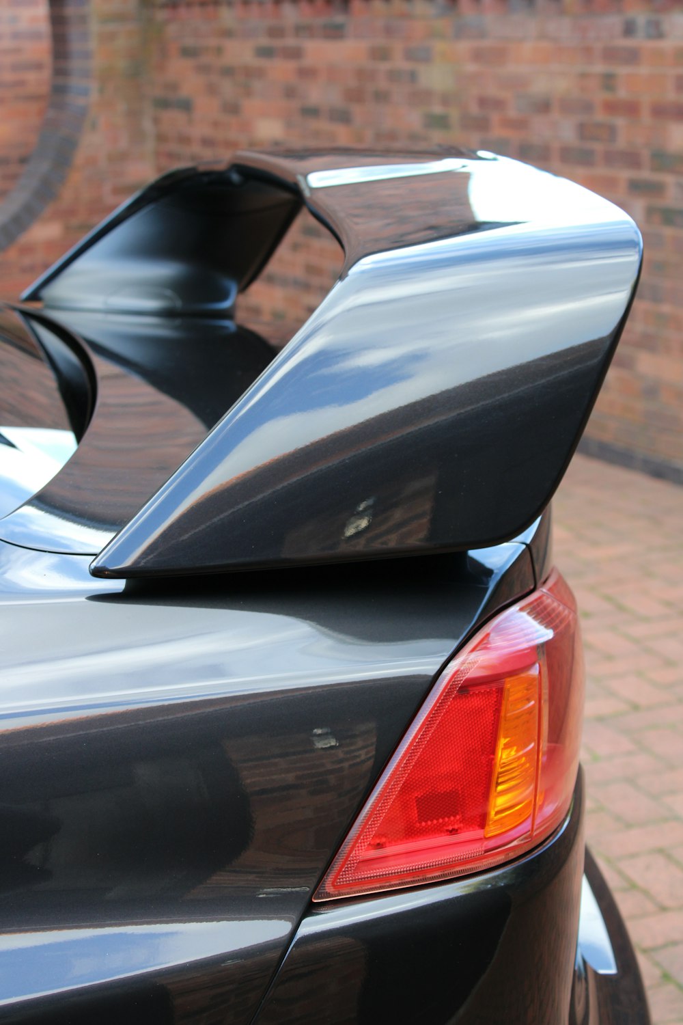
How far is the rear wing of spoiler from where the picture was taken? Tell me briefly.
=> 1.39 meters, roughly.
